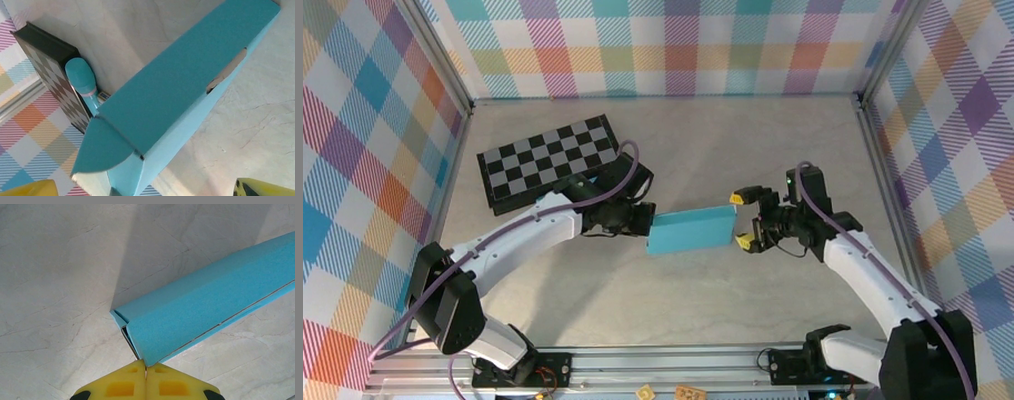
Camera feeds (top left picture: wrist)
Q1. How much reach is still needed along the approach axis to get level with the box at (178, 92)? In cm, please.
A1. 2.9 cm.

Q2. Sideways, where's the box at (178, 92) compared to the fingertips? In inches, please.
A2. Roughly 0.6 in right.

